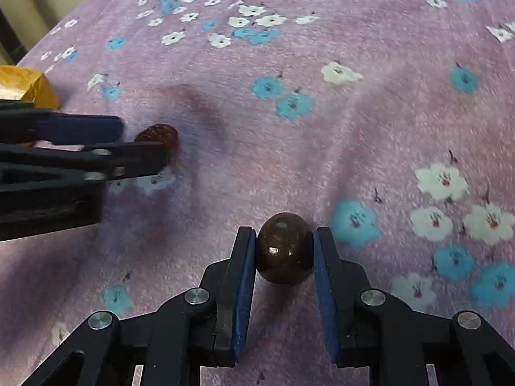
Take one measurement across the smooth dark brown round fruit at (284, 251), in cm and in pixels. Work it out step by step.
Physical size ≈ 2.8 cm
Opposite edges: (284, 212), (284, 284)
Size in the image = 284 − 212 = 72 px
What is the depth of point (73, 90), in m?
0.271
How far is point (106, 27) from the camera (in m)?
0.353
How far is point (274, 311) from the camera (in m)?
0.123
